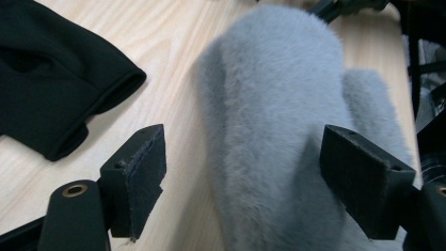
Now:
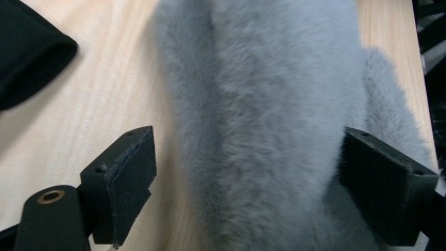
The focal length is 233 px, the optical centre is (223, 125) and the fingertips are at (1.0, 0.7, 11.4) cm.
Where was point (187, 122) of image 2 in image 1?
[213, 130]
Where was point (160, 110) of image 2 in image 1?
[197, 124]
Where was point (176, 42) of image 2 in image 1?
[211, 79]
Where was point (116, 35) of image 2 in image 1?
[171, 71]
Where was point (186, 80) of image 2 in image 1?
[215, 103]
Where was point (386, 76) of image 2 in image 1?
[381, 93]
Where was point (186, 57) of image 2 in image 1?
[216, 88]
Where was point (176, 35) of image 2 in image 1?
[211, 75]
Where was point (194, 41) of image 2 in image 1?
[225, 78]
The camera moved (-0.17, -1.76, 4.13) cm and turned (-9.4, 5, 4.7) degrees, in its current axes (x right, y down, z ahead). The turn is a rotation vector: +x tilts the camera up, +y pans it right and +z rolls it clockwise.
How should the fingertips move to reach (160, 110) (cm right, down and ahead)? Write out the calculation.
Same point in image 1: (197, 124)
Lens distortion: small
Corrected for the turn = (197, 124) rotated by (9.4, -5, -4.7) degrees = (174, 88)
Disparity in y = 88 - 110 = -22 px
Pixels from centre = 88 - 125 = -37 px
Depth = (focal length × move down - pixels from centre × move ahead) / disparity = (233 × (-1.76) - (-37) × 4.13) / (-22) = (-410.08 - (-152.81)) / (-22) = -257.27 / (-22) = 11.7 cm
Right of the camera = (x - centre x) × depth / focal length = (160 - 223) × 11.7 / 233 = -3.2 cm
Down from the camera = (y - centre y) × depth / focal length = (110 - 125) × 11.7 / 233 = -0.8 cm
From the fingertips = (right, down, depth) - fingertips = (-3.2, -0.8, 11.7) - (1.0, 0.7, 11.4) = (-4.2, -1.5, 0.3) cm
Between the fingers? maybe
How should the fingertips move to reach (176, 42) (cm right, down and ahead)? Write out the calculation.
Same point in image 1: (211, 79)
Lens distortion: small
Corrected for the turn = (211, 79) rotated by (9.4, -5, -4.7) degrees = (184, 39)
Disparity in x = 184 - 176 = 8 px, too small to triangulate
Depth by eye ≈ 13.1 cm
Right of the camera = (x - centre x) × depth / focal length = (176 - 223) × 13.1 / 233 = -2.6 cm
Down from the camera = (y - centre y) × depth / focal length = (42 - 125) × 13.1 / 233 = -4.7 cm
From the fingertips = (right, down, depth) - fingertips = (-2.6, -4.7, 13.1) - (1.0, 0.7, 11.4) = (-3.6, -5.4, 1.7) cm
Between the fingers? no
